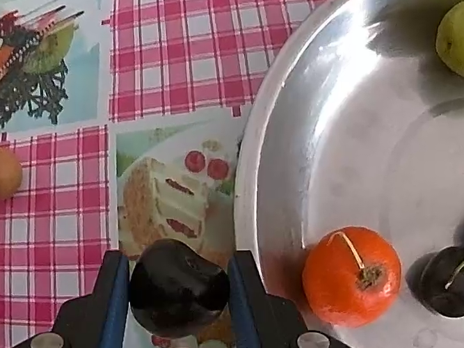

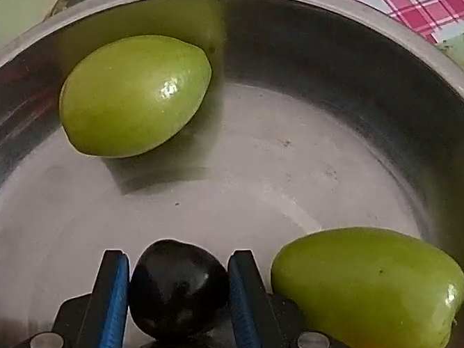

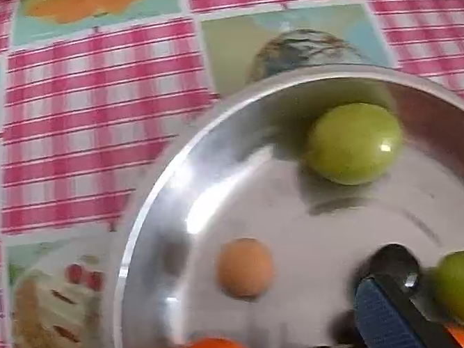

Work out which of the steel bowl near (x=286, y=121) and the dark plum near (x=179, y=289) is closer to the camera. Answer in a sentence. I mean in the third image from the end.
The dark plum is nearer.

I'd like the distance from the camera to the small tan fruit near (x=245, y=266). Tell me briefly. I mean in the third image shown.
About 17.6cm.

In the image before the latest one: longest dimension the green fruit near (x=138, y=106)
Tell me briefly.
5.4cm, roughly.

